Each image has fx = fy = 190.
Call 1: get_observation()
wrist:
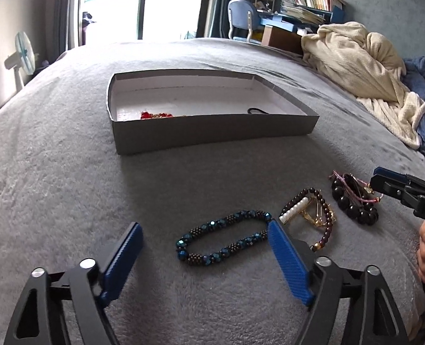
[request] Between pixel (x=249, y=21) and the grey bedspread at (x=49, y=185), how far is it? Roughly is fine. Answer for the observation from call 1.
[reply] about 157 centimetres
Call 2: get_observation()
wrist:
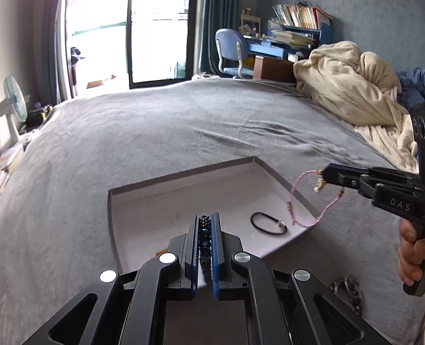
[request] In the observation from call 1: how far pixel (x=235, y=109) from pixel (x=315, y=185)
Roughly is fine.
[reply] about 17 centimetres
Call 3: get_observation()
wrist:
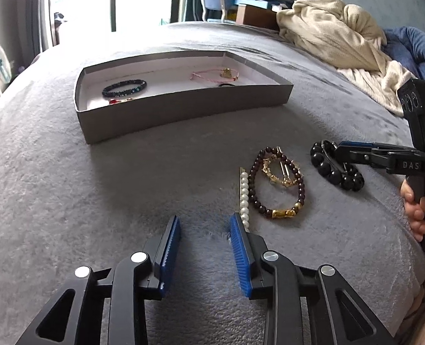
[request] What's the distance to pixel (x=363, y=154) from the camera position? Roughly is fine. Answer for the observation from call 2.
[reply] about 59 centimetres
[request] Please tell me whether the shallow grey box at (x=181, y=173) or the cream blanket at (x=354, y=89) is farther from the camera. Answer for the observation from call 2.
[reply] the cream blanket
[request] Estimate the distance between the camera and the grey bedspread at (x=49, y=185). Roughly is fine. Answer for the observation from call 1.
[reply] about 13 centimetres
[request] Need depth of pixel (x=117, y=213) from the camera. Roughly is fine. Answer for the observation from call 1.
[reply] about 13 centimetres
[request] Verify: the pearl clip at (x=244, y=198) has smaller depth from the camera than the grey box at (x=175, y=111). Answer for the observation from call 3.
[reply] yep
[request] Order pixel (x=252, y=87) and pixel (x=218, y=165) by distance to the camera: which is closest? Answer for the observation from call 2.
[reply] pixel (x=218, y=165)
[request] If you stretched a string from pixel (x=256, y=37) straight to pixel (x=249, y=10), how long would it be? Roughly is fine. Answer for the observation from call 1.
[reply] about 26 centimetres
